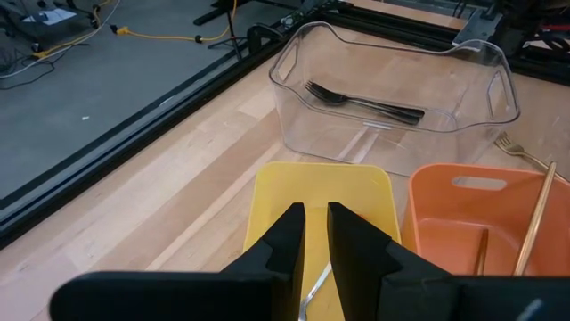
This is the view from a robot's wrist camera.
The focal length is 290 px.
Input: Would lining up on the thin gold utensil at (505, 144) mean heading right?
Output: Yep
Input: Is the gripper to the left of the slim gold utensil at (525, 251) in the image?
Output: Yep
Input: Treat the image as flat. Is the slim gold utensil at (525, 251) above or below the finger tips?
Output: Below
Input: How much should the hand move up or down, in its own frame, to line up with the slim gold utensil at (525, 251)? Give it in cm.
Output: Down 8.9 centimetres
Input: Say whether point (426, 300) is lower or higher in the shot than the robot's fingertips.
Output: Lower
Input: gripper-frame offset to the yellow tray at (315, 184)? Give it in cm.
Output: Right 1.9 centimetres; down 6.8 centimetres; forward 18.2 centimetres
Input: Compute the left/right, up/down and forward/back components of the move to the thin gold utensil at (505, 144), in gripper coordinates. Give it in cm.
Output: Right 28.0 centimetres; down 5.0 centimetres; forward 27.2 centimetres
